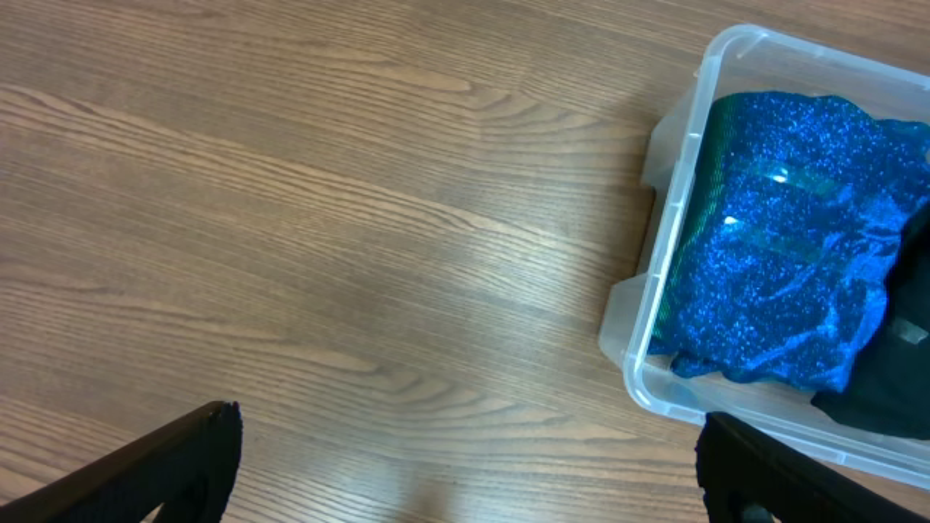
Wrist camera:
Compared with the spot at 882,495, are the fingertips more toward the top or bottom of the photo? top
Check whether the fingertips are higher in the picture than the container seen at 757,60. no
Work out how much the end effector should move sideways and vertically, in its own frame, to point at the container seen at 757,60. right: 210 millimeters / up: 55 millimeters
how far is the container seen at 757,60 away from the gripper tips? approximately 369 millimeters
